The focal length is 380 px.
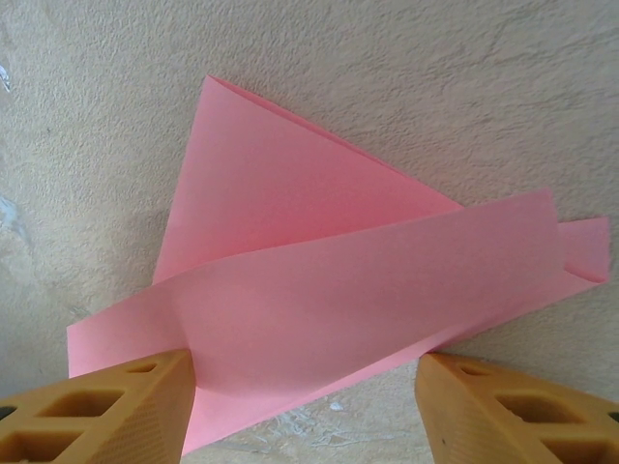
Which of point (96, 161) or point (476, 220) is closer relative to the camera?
point (476, 220)

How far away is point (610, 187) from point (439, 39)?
0.122 ft

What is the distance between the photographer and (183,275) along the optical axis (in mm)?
92

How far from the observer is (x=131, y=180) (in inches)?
3.63

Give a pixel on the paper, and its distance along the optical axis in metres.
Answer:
[319,280], 0.081 metres

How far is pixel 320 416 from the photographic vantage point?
11.0 centimetres

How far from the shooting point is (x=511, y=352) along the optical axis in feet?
0.267

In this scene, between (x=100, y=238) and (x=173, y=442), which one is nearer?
(x=173, y=442)

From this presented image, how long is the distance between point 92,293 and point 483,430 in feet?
0.363

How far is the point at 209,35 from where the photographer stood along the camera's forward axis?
0.233 feet

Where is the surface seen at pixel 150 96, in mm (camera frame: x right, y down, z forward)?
(-33, -28, 81)

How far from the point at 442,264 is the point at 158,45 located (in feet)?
0.229

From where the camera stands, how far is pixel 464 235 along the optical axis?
0.224ft

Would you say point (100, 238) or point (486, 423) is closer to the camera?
point (486, 423)

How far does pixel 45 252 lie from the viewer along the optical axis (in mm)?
115

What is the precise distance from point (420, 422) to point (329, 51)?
9.1 cm

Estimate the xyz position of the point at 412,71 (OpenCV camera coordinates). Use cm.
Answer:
(1.8, -2.7, 6.3)

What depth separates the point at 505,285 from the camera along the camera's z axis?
6.9cm
